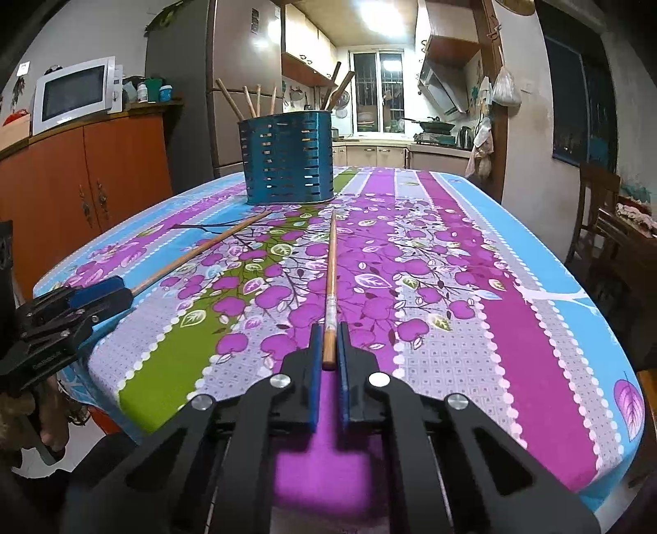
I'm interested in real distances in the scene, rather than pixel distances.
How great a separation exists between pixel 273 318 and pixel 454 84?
249.1cm

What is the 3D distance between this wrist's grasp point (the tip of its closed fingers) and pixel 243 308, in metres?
0.068

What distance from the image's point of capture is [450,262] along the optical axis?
7.91 inches

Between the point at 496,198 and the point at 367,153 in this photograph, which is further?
the point at 367,153

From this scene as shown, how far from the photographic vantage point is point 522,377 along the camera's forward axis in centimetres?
9.5

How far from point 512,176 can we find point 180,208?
160.2 cm

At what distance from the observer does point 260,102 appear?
1.037m

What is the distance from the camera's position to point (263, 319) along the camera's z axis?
0.496 ft

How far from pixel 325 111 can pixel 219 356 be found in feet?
1.082

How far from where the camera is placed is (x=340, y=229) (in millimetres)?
274

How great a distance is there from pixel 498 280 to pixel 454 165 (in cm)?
163.1

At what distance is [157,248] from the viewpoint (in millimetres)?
264

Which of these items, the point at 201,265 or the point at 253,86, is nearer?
the point at 201,265

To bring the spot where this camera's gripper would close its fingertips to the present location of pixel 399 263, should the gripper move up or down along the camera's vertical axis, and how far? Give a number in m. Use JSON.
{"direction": "up", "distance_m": 0.043}

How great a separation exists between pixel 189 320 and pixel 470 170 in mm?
1676

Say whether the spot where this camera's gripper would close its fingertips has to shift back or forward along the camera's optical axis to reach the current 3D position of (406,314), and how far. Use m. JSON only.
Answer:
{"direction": "forward", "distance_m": 0.020}

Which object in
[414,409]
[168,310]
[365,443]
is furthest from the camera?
[168,310]

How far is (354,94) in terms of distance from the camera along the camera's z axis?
2.993m

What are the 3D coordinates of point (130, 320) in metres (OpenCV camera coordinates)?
(-0.154, 0.037, 0.147)

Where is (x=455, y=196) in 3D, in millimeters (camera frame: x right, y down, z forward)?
(236, -142, 415)

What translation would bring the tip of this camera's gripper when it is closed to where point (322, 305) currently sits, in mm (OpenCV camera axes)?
(-5, -15, 32)

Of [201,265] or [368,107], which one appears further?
[368,107]

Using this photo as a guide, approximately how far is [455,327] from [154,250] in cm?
32.3

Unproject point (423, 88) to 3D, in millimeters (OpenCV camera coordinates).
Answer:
(1183, -2329, 2406)

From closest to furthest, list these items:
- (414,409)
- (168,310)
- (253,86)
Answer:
1. (414,409)
2. (168,310)
3. (253,86)

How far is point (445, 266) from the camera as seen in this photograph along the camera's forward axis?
19.6cm

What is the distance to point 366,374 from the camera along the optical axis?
0.084 m
